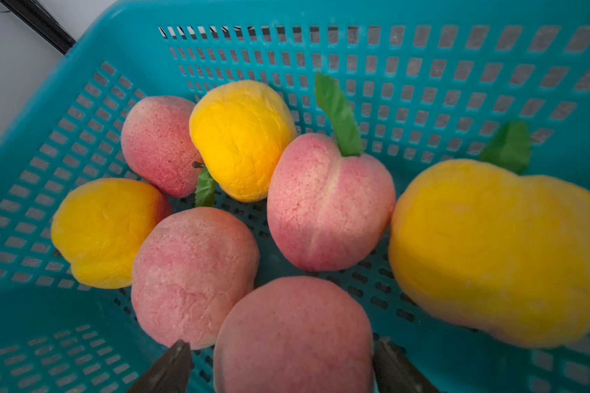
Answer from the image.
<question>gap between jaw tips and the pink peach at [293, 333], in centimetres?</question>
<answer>0.7</answer>
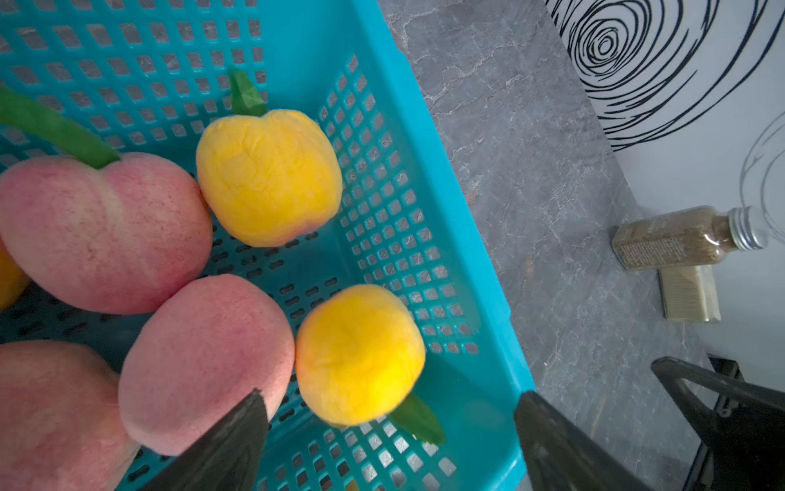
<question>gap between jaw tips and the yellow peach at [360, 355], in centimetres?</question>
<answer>4.2</answer>
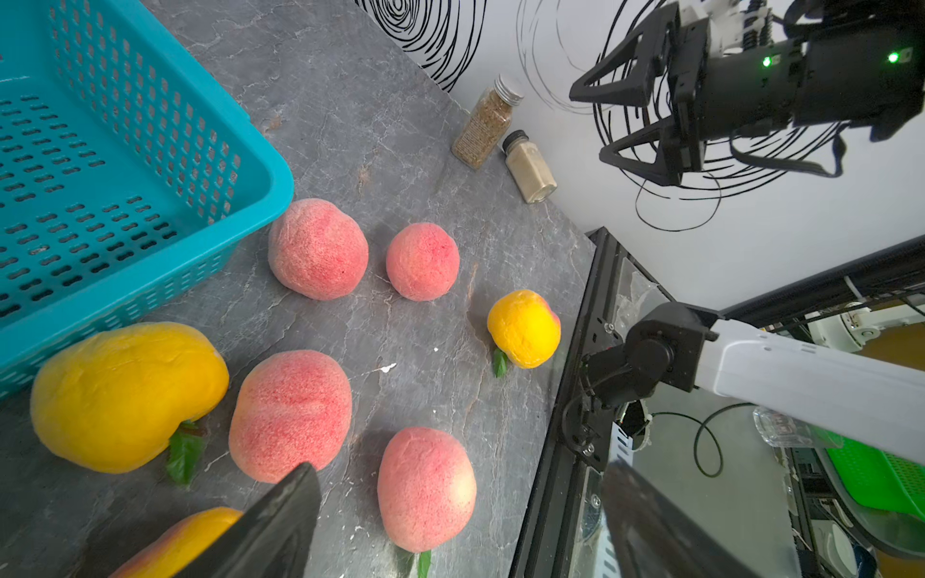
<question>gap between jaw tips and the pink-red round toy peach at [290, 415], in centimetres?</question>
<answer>13.9</answer>
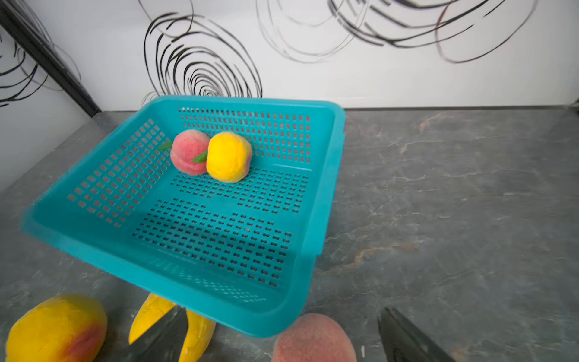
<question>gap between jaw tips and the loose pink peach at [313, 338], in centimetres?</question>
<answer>9.6</answer>
